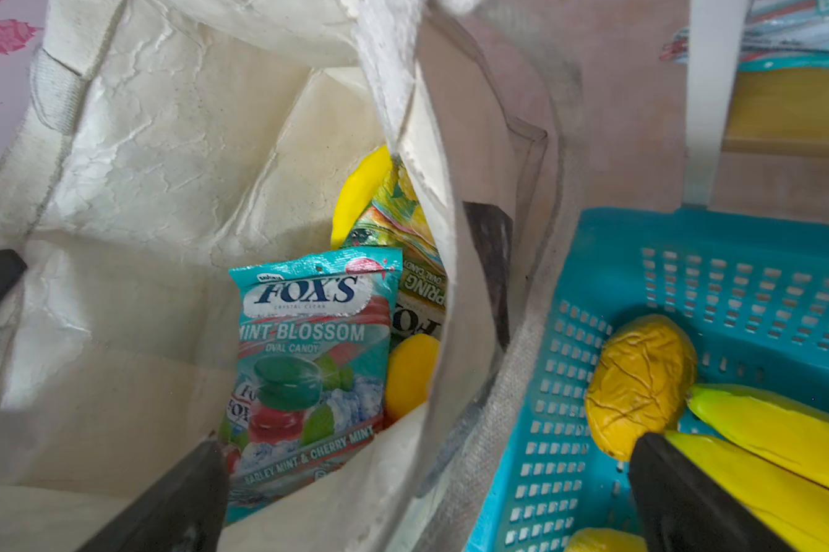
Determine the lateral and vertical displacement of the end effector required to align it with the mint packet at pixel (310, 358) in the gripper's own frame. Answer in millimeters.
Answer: left: 75 and down: 112
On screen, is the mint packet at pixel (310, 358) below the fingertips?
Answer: no
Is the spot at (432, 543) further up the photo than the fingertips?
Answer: no
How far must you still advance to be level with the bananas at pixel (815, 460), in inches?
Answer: 2.7
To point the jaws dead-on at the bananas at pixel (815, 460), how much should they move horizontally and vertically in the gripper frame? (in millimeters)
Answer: right: 189 and down: 100
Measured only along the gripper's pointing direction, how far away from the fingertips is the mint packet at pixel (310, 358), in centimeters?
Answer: 14.7
